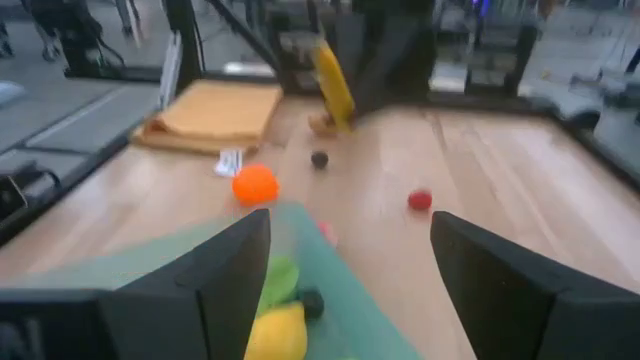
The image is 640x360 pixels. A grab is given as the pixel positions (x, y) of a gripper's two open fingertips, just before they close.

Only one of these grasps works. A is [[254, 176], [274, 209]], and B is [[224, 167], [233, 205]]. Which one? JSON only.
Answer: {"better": "A", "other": "slips"}

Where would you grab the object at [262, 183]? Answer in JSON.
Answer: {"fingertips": [[224, 197], [287, 191]]}

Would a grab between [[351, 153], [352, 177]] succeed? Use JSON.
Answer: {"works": false, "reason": "misses"}

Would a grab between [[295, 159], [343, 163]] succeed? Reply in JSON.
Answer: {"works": true}

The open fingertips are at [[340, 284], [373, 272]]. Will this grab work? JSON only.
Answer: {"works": false, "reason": "misses"}

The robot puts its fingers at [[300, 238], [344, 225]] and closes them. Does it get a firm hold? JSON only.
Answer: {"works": true}

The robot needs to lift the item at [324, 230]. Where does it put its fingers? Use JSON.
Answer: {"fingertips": [[316, 244], [345, 236]]}

